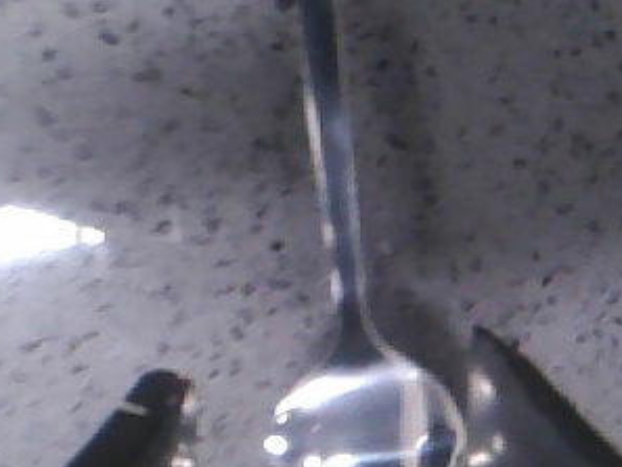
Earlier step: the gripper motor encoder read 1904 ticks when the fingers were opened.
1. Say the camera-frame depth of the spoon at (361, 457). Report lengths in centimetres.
19.1
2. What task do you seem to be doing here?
Picking up or placing a spoon
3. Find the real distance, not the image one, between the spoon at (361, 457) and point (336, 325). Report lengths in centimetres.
2.6
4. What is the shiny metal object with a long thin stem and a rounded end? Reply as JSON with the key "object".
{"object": "spoon"}
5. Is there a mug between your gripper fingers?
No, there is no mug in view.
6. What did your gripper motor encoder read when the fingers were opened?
1904 ticks
